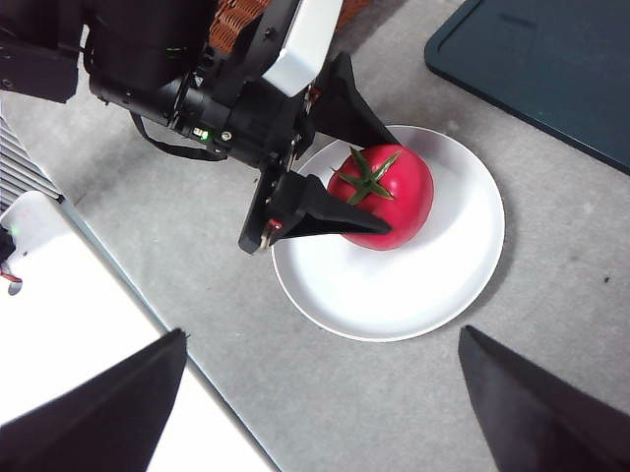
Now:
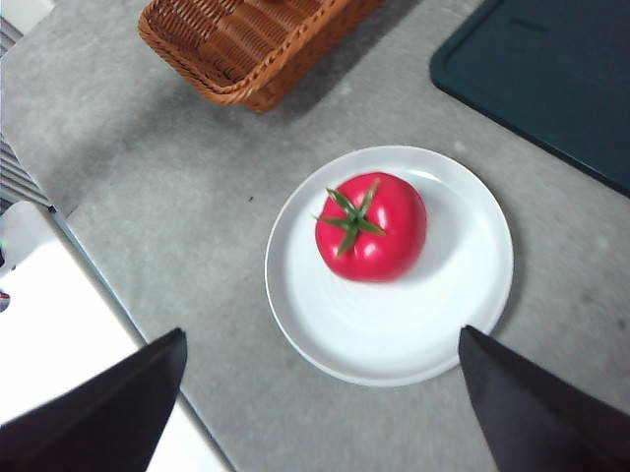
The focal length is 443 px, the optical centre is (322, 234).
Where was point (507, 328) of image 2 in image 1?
[500, 289]
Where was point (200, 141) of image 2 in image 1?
hidden
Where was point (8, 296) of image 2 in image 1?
[20, 280]
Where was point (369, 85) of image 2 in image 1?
[367, 71]
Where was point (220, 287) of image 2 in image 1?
[228, 262]
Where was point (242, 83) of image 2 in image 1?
hidden
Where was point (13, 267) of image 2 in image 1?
[25, 253]
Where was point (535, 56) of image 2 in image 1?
[522, 41]
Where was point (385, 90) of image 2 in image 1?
[382, 76]
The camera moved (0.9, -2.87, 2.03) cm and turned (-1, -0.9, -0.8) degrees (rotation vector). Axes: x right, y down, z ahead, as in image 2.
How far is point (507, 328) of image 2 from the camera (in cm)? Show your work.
Match in image 1: (500, 289)
Lens distortion: small
With the camera's turn undone = (500, 289) rotated by (1, 0.9, 0.8) degrees = (507, 284)
Disparity in y = 284 - 328 = -44 px
Pixels from centre = 284 - 234 = 50 px
Depth = (focal length * move down - pixels from centre * move ahead) / disparity = (443 * (-2.87) - 50 * 2.03) / (-44) = (-1271.41 - 101.5) / (-44) = -1372.91 / (-44) = 31.2 cm
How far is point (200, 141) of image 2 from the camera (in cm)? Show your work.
Match in image 1: hidden, so can't triangulate
Estimated depth ~ 45.8 cm
